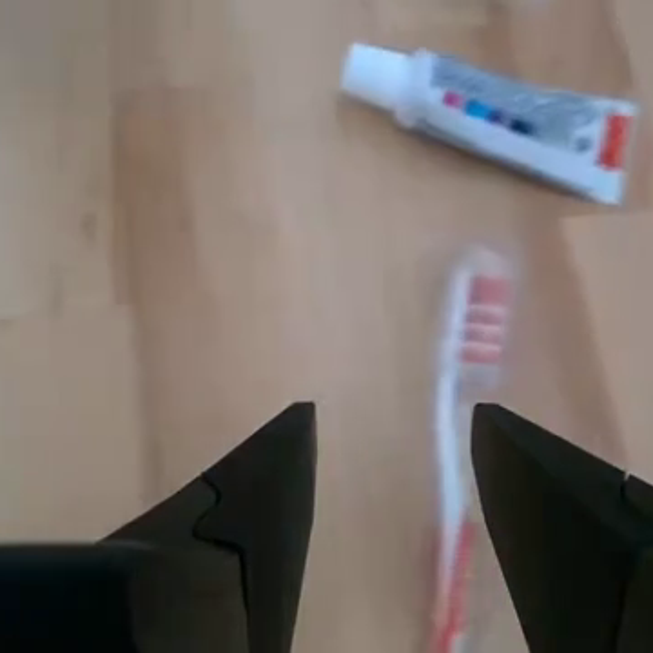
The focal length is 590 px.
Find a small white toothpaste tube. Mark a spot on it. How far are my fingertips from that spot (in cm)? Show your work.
Where the fingertips would meet: pixel (398, 434), depth ≈ 11.0 cm
Small white toothpaste tube: pixel (554, 133), depth ≈ 19.1 cm
Forward = object depth − fingertip depth = 19.1 − 11.0 = 8.1 cm
Right of the fingertips ≈ 5.8 cm
Down from the fingertips ≈ -8.4 cm
Distance = √(forward² + right² + down²) = √(8.1² + 5.8² + (-8.4)²) = 13.0 cm
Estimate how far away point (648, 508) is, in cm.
6.5
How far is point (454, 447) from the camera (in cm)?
17.0
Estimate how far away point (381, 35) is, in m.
0.207
